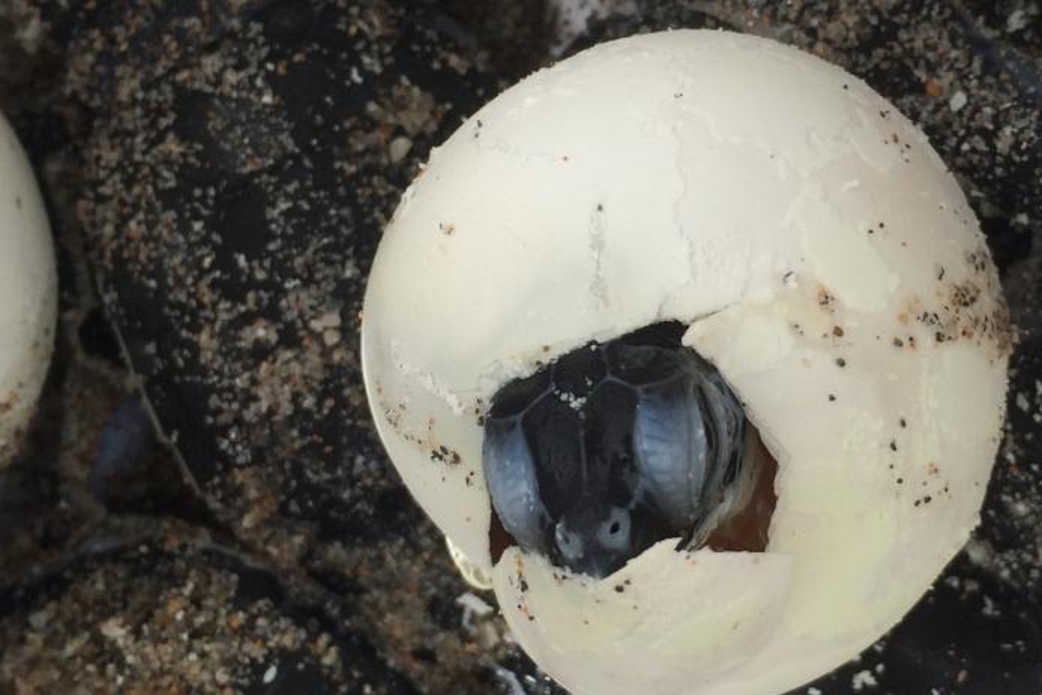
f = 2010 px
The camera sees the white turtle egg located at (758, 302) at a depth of 4.6 inches.
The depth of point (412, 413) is 5.0 inches.
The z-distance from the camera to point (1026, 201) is 6.1 inches.
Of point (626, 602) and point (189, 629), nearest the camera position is point (626, 602).
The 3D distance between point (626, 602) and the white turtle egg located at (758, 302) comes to 0.8 inches.
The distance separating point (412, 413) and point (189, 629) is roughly 1.7 inches.
